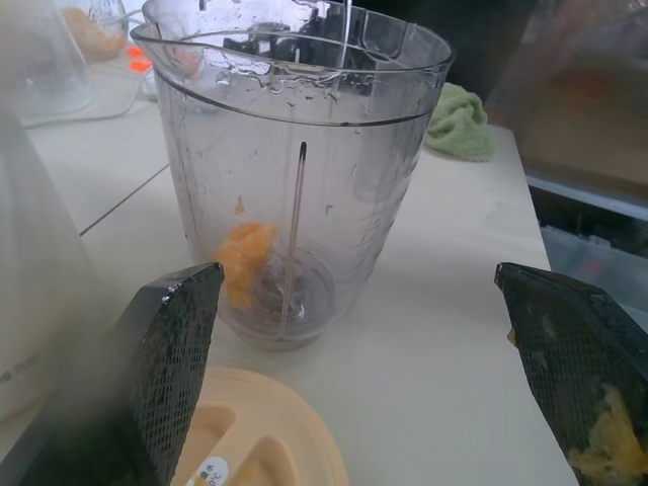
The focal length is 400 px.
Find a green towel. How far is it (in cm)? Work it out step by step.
Position in the image: (456, 132)
Endpoints: (455, 155), (476, 96)
Apparent span = √((476 - 455)² + (155 - 96)²) = 63 px
Real span ≈ 7.6 cm
Depth = focal length × real span / apparent span = 400 × 7.6 / 63 = 48.3 cm
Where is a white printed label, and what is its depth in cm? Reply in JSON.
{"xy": [213, 471], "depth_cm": 16.0}
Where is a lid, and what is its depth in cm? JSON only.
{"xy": [255, 434], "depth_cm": 17.9}
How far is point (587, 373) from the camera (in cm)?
6.6
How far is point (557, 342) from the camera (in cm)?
7.5
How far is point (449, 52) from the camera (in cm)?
16.9
